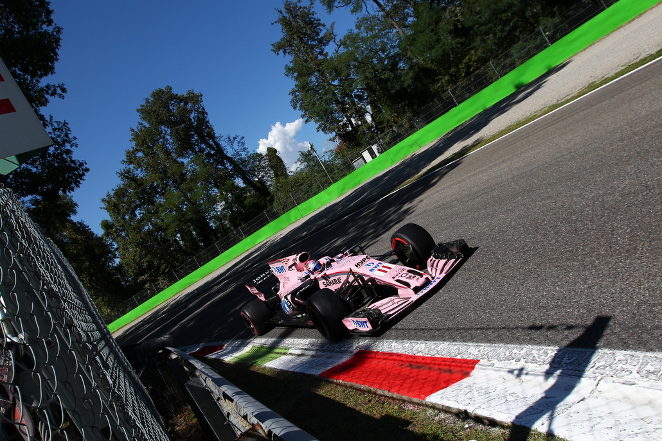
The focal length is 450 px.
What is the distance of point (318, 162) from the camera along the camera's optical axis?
27339 mm

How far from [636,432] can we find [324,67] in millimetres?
34357

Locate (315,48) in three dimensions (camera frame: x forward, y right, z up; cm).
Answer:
(3800, -130, 1445)

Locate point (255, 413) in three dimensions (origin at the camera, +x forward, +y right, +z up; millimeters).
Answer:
(2007, -338, -862)

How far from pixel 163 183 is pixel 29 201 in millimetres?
25736

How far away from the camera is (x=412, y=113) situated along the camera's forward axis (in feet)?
114

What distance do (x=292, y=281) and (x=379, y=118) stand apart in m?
31.6

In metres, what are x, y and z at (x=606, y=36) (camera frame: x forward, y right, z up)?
(16.74, 9.91, 6.65)

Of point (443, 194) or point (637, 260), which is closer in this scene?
point (637, 260)

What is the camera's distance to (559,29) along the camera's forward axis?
22351mm

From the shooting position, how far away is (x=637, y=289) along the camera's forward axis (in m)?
3.24

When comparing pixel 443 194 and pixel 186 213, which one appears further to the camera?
pixel 186 213

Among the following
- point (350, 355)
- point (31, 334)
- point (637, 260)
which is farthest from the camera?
point (350, 355)

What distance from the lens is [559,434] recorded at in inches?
93.2

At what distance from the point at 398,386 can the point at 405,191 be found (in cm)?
851

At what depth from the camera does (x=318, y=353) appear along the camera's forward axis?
16.6ft

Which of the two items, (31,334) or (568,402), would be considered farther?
(568,402)

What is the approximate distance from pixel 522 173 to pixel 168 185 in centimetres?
3409

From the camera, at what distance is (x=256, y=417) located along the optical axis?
6.49 ft

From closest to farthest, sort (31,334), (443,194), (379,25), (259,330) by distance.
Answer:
(31,334)
(259,330)
(443,194)
(379,25)

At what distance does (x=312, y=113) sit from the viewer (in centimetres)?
3539

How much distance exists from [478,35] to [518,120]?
2293 centimetres

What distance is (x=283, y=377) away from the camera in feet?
15.4
